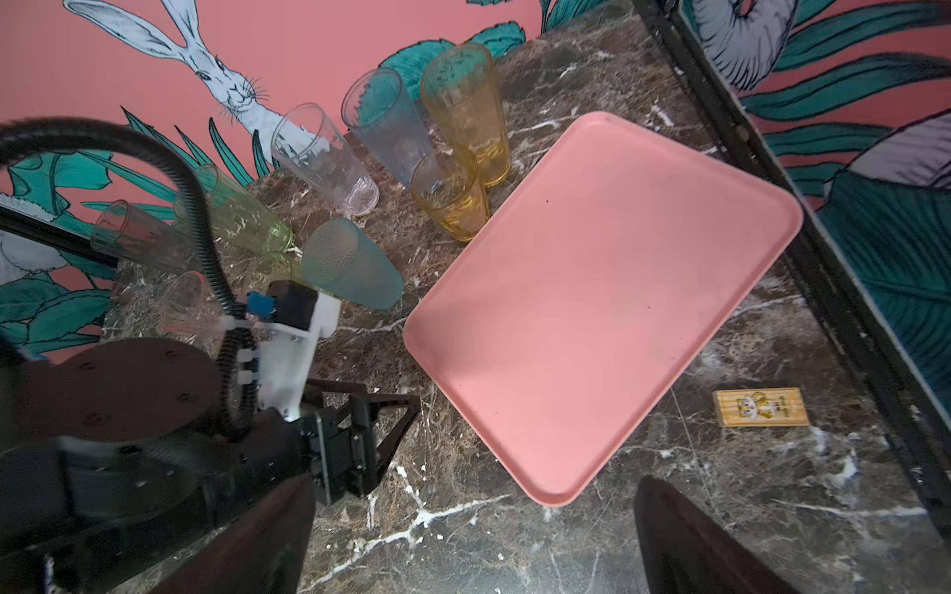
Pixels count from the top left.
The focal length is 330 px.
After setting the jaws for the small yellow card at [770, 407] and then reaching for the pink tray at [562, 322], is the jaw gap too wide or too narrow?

Too narrow

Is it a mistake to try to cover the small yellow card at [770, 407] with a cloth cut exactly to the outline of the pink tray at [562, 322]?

No

